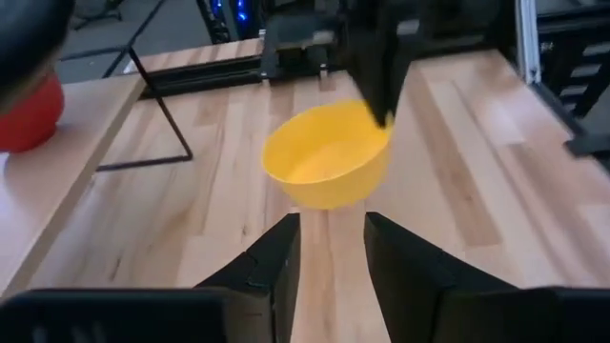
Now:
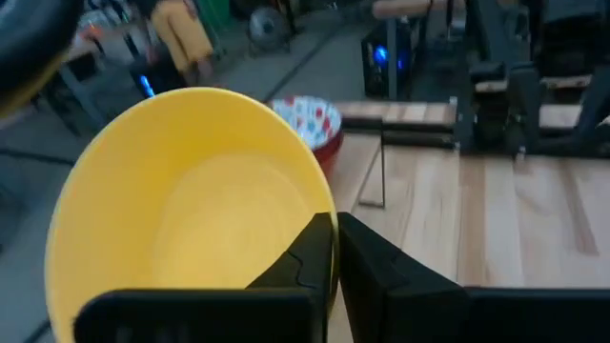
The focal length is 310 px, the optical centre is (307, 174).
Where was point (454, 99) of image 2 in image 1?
[263, 31]
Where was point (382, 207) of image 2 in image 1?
[189, 158]
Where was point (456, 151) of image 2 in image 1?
[265, 82]
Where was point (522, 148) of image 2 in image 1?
[323, 65]
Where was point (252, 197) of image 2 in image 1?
out of view
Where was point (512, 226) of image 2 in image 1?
hidden
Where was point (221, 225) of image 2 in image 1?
out of view
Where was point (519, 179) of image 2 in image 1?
[324, 96]
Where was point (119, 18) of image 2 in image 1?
out of view
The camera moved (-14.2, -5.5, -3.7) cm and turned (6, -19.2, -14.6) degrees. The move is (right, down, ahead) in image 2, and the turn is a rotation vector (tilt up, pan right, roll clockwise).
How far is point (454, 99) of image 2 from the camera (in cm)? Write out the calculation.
Match in image 1: (263, 31)
Lens distortion: small
Without the rotation = (263, 31) rotated by (-6, 19.2, 14.6) degrees = (400, 72)
Parallax in x = 400 − 454 = -54 px
Pixels from centre = 400 − 307 = 93 px
Depth = (focal length × move right − pixels from centre × move ahead) ÷ parallax = (310 × (-14.2) − 93 × (-3.7)) ÷ (-54) = (-4402 − (-344.1)) ÷ (-54) = -4057.9 ÷ (-54) = 75.1 cm
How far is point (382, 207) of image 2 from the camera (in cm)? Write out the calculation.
Match in image 1: (189, 158)
Lens distortion: small
Without the rotation = (189, 158) rotated by (-6, 19.2, 14.6) degrees = (301, 176)
Parallax in x = 301 − 382 = -81 px
Pixels from centre = 301 − 307 = -6 px
Depth = (focal length × move right − pixels from centre × move ahead) ÷ parallax = (310 × (-14.2) − (-6) × (-3.7)) ÷ (-81) = (-4402 − 22.2) ÷ (-81) = -4424.2 ÷ (-81) = 54.6 cm
